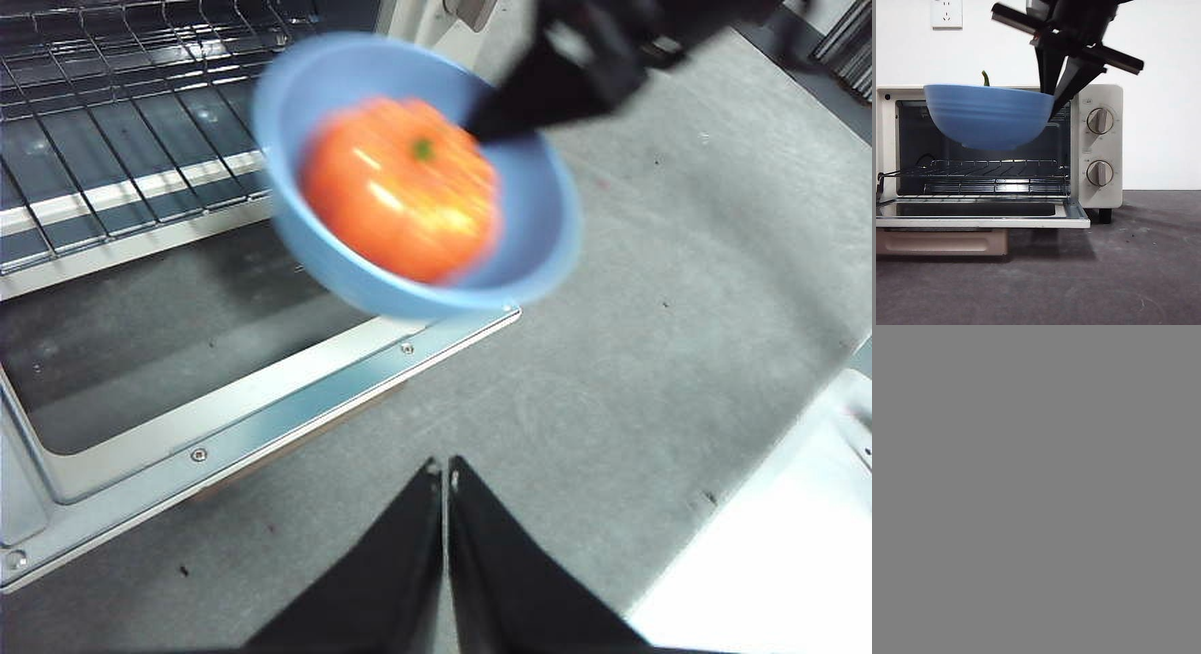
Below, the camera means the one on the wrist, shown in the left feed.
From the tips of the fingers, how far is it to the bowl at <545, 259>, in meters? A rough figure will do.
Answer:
0.16 m.
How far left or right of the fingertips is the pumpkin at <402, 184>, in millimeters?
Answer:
Left: 19 mm.
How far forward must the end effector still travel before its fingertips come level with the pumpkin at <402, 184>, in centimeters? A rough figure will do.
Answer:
15 cm.
